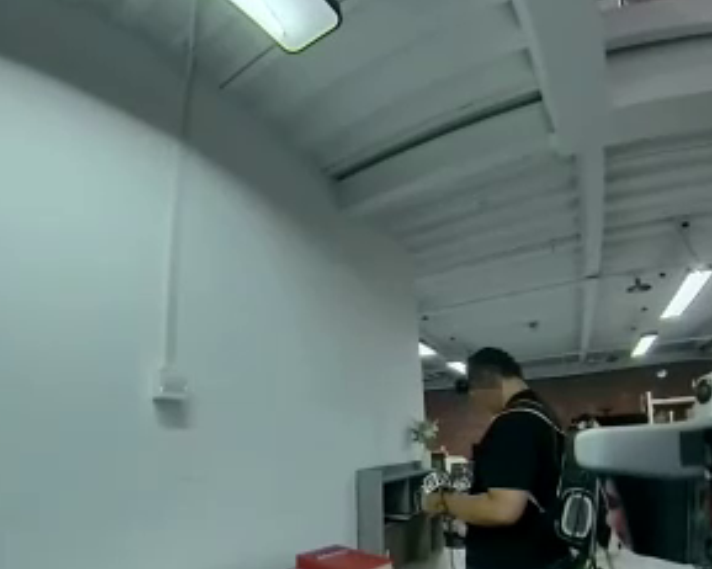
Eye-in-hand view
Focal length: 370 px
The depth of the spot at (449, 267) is 3.2 m.
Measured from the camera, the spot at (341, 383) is 1.7 m away.
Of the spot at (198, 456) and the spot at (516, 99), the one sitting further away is the spot at (516, 99).
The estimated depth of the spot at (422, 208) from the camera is 2.5 m.
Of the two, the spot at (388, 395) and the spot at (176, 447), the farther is the spot at (388, 395).
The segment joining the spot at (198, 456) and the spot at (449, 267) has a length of 2.7 m.
